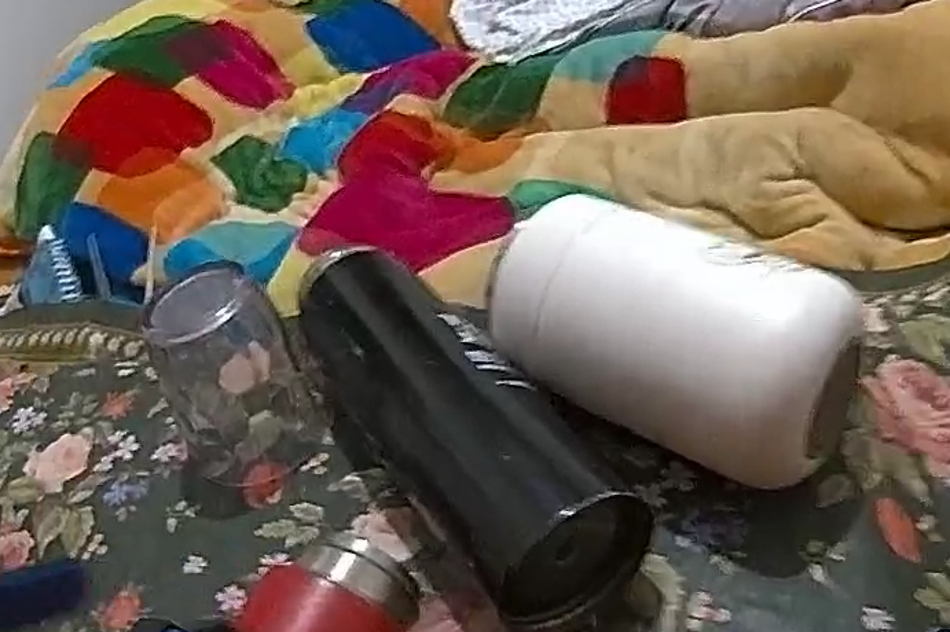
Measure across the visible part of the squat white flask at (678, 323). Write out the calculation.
Real size ≈ 7.8 cm
Opposite edges: (638, 433), (710, 236)
Size in the image = √((710 - 638)² + (433 - 236)²) = 210 px
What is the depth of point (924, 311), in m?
0.438
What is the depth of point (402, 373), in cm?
32.4
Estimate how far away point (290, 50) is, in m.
0.960
